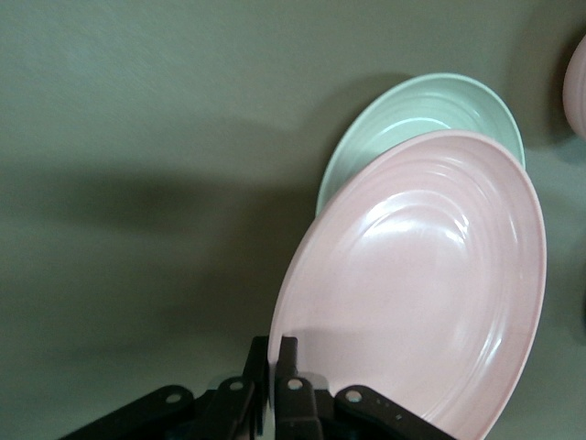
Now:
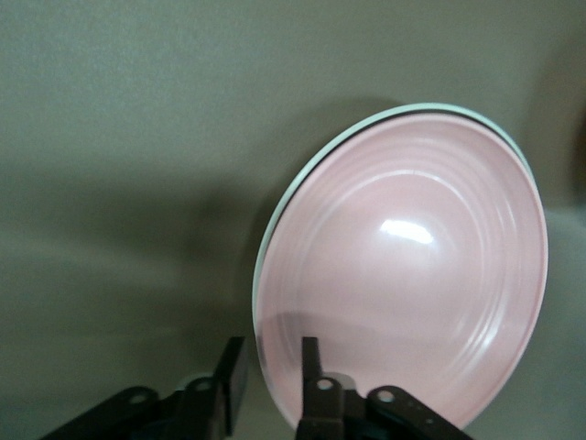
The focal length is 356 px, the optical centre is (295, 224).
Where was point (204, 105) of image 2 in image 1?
[266, 96]
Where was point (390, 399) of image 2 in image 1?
on the gripper
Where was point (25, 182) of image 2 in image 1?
[150, 168]
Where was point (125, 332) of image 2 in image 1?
[223, 273]
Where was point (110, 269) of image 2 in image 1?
[210, 226]
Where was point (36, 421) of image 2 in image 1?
[169, 343]
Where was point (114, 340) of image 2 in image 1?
[216, 280]
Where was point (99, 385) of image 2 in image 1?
[208, 315]
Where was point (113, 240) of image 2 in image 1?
[210, 205]
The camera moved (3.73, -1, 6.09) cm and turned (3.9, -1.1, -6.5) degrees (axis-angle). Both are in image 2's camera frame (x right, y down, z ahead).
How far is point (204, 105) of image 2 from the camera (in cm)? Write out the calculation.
Match in image 1: (266, 96)
Lens distortion: small
Without the rotation = (266, 96) rotated by (-3.9, 1.1, 6.5) degrees = (286, 121)
Shift in x = 286 - 204 = 82 px
Pixels from centre = 286 - 295 = -9 px
Depth = (focal length * move right - pixels from centre * move ahead) / shift = (356 * 3.73 - (-9) * 6.09) / 82 = (1327.88 - (-54.81)) / 82 = 1382.69 / 82 = 16.9 cm
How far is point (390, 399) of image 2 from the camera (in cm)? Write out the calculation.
Match in image 1: it moves with the camera, so can't triangulate
Estimated depth: about 10.7 cm
